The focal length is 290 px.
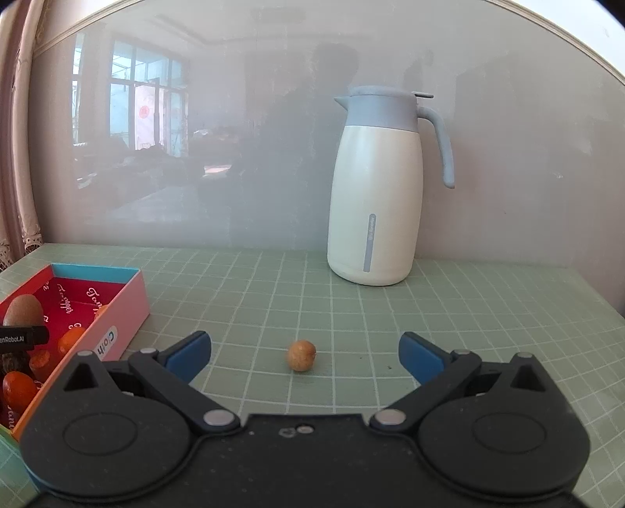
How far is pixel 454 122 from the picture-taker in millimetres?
391

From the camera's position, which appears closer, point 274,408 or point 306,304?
point 274,408

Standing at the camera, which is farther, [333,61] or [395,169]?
[333,61]

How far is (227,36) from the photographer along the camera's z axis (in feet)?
1.180

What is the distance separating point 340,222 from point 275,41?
1.037 feet

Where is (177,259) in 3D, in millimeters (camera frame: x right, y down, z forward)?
(-205, -10, 433)

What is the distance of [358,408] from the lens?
0.205 meters

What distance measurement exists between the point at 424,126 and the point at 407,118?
0.400 feet

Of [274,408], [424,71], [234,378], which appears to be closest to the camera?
[274,408]

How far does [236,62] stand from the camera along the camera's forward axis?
1.246 ft

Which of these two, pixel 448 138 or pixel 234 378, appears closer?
pixel 234 378

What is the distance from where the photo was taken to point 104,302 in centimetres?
29.8

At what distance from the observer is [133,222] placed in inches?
19.73

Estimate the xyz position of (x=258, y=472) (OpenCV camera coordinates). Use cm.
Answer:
(-0.8, 3.6, 4.1)

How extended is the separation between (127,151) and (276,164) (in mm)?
298

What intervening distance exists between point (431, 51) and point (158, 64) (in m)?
0.471

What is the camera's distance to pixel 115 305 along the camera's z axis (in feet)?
0.743

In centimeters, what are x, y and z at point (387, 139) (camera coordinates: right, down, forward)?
(9.5, -14.8, 31.0)

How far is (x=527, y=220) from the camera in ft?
1.442

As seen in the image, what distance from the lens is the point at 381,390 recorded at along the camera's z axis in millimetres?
222

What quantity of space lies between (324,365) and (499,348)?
195 millimetres

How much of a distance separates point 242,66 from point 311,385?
0.462 m

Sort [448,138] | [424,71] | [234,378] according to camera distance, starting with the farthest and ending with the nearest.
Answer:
1. [424,71]
2. [448,138]
3. [234,378]
